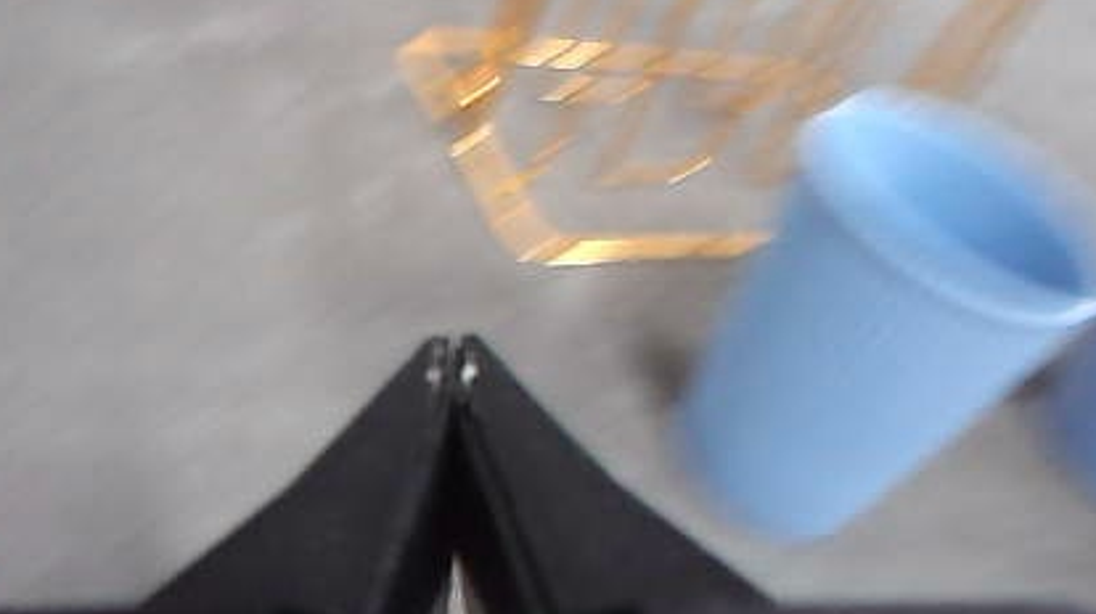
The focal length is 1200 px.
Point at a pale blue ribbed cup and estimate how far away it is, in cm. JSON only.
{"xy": [935, 263], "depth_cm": 28.5}
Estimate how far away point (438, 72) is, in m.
0.470
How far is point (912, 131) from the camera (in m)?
0.343
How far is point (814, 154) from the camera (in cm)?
32.3
